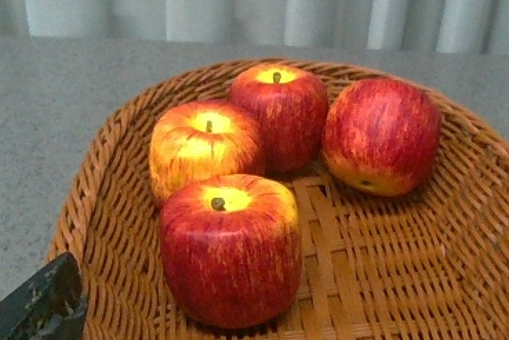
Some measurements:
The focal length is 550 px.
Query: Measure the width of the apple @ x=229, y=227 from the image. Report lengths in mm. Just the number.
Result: 63
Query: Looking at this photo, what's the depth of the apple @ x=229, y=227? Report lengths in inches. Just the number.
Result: 9.3
